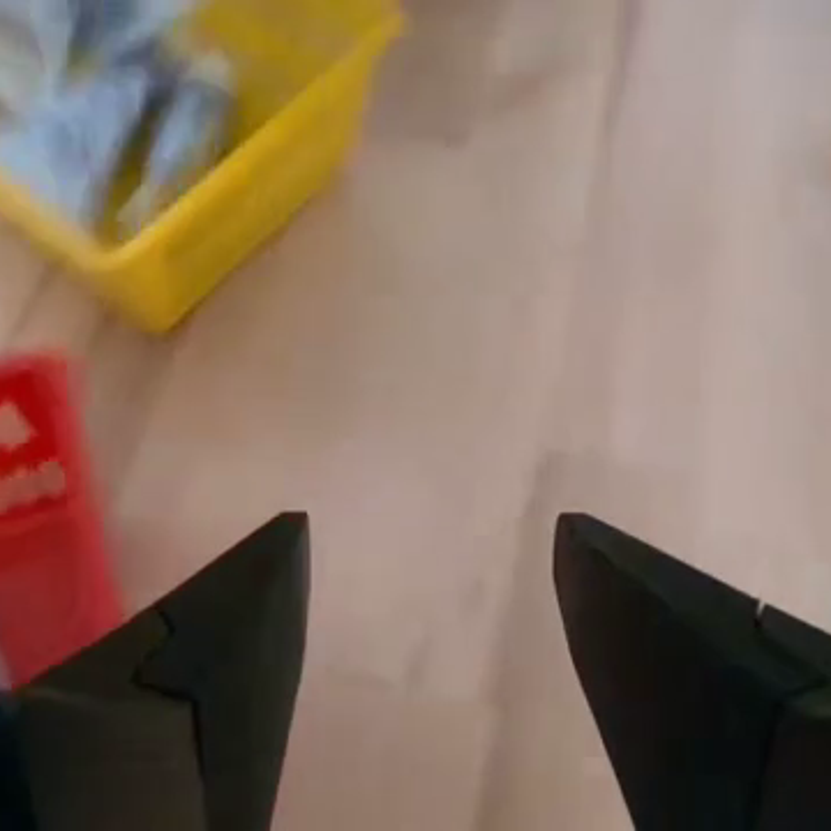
Prompt: Along the tool's pointing axis, how far past the tip is the yellow bin at 303,47?
a) 31.3cm
b) 16.0cm
c) 8.2cm
Response: b

Prompt: Left/right offset of the yellow bin at 303,47 with respect to the end effector?
a) right by 3.1cm
b) left by 3.1cm
Response: b

Prompt: Q: Based on the wrist camera image, which vertical direction must the end effector shift to point directly at the yellow bin at 303,47?
a) up
b) down
Response: a

